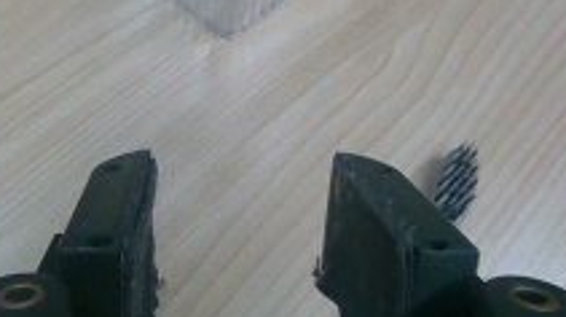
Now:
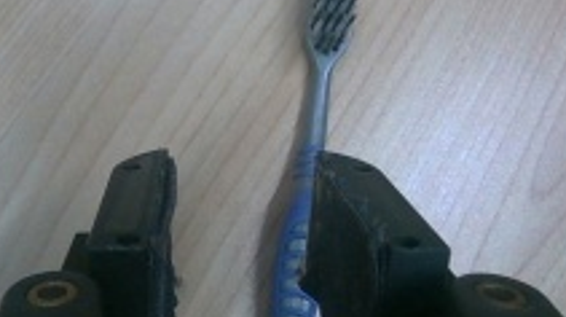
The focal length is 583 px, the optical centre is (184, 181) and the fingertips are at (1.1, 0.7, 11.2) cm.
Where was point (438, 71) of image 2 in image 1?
[534, 251]
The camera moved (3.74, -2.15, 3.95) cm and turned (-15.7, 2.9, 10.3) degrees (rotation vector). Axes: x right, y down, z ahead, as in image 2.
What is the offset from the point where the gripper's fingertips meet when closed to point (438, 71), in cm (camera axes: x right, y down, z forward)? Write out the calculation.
In image 1: (534, 251)
Lens distortion: small
Without the rotation = (534, 251) rotated by (15.7, -2.9, -10.3) degrees = (494, 30)
Shift in x = 494 − 438 = 56 px
Pixels from centre = 494 − 184 = 310 px
Depth = (focal length × move right − pixels from centre × move ahead) / shift = (583 × 3.74 − 310 × 3.95) / 56 = (2180.42 − 1224.5) / 56 = 955.92 / 56 = 17.1 cm
Right of the camera = (x − centre x) × depth / focal length = (438 − 184) × 17.1 / 583 = 7.5 cm
Down from the camera = (y − centre y) × depth / focal length = (71 − 181) × 17.1 / 583 = -3.2 cm
Offset = (right, down, depth) − fingertips = (7.5, -3.2, 17.1) − (1.1, 0.7, 11.2) = (6.4, -3.9, 5.9) cm
Would the fingertips close on that exact spot? no
